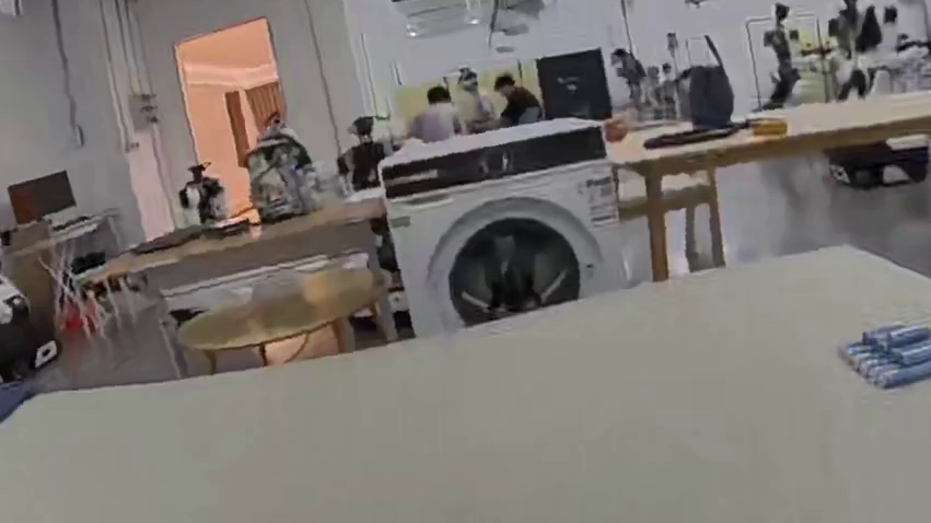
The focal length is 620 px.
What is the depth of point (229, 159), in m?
6.658
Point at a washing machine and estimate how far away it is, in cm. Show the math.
Pixel: (507, 219)
Endpoints: (393, 243), (616, 207)
Span in pixels = sqrt((616 - 393)**2 + (243 - 207)**2) = 226 px
Real span ~ 59.0 cm
Distance from the camera = focal length * real span / span in pixels = 620 * 59.0 / 226 = 161.9 cm
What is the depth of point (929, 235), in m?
2.696
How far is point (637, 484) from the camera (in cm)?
58.9
